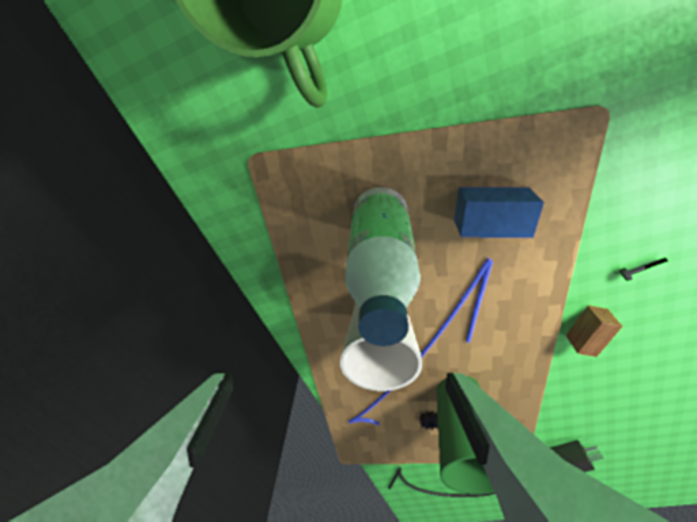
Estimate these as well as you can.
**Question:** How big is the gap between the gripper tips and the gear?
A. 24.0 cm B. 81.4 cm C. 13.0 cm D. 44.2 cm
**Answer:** D

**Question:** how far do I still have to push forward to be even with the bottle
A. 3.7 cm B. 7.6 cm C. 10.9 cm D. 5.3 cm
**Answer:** C

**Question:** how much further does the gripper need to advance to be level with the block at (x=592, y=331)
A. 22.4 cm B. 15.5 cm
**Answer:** A

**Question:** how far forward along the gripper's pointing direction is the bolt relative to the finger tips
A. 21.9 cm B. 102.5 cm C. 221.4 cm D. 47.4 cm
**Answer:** A

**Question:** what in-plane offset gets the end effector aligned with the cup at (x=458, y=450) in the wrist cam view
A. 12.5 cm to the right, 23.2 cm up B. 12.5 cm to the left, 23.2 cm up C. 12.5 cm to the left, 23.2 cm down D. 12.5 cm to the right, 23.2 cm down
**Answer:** D

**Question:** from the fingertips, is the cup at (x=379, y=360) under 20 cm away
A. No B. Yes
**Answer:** A

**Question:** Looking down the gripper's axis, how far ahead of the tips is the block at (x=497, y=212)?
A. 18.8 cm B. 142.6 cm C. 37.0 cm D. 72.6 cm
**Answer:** A

